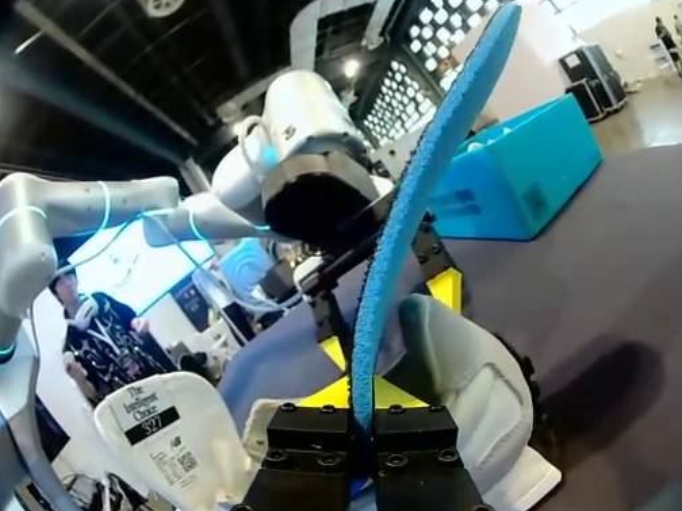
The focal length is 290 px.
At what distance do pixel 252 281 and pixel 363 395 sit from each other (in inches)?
119.79

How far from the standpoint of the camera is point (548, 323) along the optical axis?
189 millimetres

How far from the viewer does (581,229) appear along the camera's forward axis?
25.6cm

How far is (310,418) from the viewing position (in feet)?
0.253

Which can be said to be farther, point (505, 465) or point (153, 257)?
point (153, 257)

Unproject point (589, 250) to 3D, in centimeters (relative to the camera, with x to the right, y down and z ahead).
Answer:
(26.2, -1.0, 21.8)

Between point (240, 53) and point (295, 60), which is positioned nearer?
point (240, 53)

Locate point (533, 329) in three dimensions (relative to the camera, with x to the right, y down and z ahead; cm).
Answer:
(16.4, 6.1, 19.7)

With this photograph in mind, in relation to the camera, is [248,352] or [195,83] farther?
[195,83]

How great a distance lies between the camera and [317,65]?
18.704 feet

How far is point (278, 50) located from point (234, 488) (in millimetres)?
6514

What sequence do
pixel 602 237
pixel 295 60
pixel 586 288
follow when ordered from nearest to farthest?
pixel 586 288 < pixel 602 237 < pixel 295 60

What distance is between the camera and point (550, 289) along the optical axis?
0.725ft

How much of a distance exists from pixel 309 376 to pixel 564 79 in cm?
587.6

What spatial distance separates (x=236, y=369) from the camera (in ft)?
2.191

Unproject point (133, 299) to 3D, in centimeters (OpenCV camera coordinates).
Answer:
(-136.1, 25.7, 148.1)

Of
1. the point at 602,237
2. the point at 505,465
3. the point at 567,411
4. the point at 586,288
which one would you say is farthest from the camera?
the point at 602,237

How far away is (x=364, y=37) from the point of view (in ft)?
17.305

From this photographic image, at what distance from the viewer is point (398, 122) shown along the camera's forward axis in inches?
270.94

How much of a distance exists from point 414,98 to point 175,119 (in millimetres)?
5640

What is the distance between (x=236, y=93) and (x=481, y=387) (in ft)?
22.619

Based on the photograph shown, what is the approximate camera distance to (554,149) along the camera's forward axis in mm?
321

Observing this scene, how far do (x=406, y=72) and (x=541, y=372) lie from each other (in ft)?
24.891
